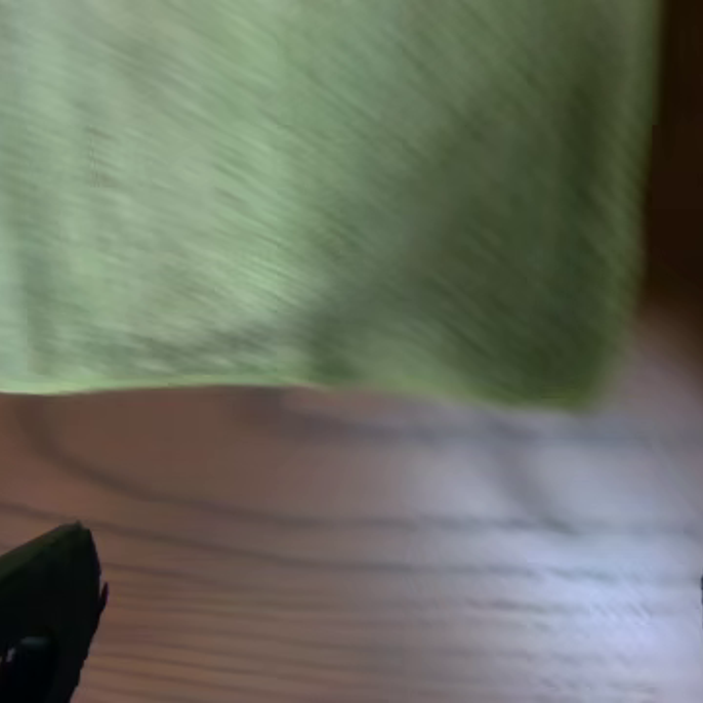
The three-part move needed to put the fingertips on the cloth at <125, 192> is 70 millimeters left, 40 millimeters up and 92 millimeters forward.
